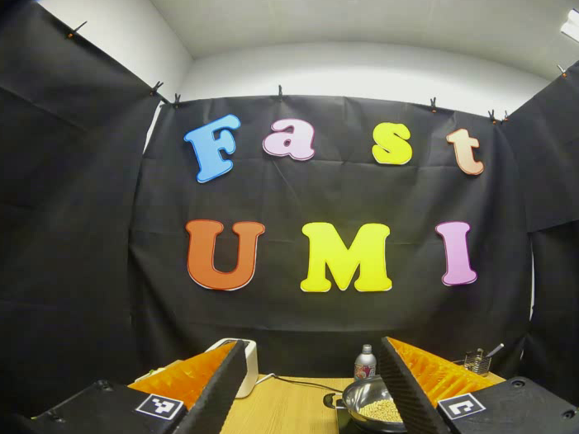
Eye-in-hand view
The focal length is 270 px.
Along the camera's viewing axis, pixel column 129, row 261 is 934 mm out.
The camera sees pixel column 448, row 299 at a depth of 834 mm.
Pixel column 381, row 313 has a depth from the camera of 868 mm.
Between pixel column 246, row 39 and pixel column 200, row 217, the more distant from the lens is pixel column 246, row 39.
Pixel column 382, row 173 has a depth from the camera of 1050 mm.
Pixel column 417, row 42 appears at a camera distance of 1717 mm.
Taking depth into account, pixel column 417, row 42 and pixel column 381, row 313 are 2556 mm apart.
